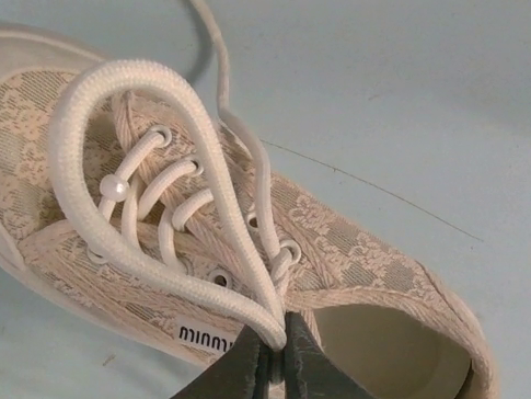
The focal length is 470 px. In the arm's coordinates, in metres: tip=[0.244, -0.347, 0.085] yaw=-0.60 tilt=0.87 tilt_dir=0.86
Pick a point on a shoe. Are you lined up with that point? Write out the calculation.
Shoe: at (116, 196)
Spot straight below the gripper: (260, 297)
Error right in the picture ~ -0.053 m
Error up in the picture ~ 0.040 m
Picture right, in the arm's axes = (cos(yaw), sin(yaw)) = (cos(-0.60), sin(-0.60)) = (0.825, -0.565)
Picture up, in the arm's axes = (-sin(yaw), cos(yaw)) = (0.565, 0.825)
Move = error right * picture right + error up * picture up = -0.053 * (0.825, -0.565) + 0.040 * (0.565, 0.825) = (-0.021, 0.063) m
Target = tip + move = (0.244, -0.347) + (-0.021, 0.063) = (0.223, -0.284) m
Distance to move = sqrt((-0.021)**2 + 0.063**2) = 0.066 m
Lined up (within 0.02 m)? 0.066 >= 0.02, so no
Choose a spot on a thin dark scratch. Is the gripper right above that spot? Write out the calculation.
Thin dark scratch: at (300, 154)
Spot straight below the gripper: (260, 297)
Error right in the picture ~ 0.020 m
Error up in the picture ~ 0.068 m
Picture right, in the arm's axes = (cos(yaw), sin(yaw)) = (cos(-0.60), sin(-0.60)) = (0.825, -0.565)
Picture up, in the arm's axes = (-sin(yaw), cos(yaw)) = (0.565, 0.825)
Move = error right * picture right + error up * picture up = 0.020 * (0.825, -0.565) + 0.068 * (0.565, 0.825) = (0.055, 0.045) m
Target = tip + move = (0.244, -0.347) + (0.055, 0.045) = (0.299, -0.302) m
Distance to move = sqrt(0.055**2 + 0.045**2) = 0.071 m
Lined up (within 0.02 m)? 0.071 >= 0.02, so no
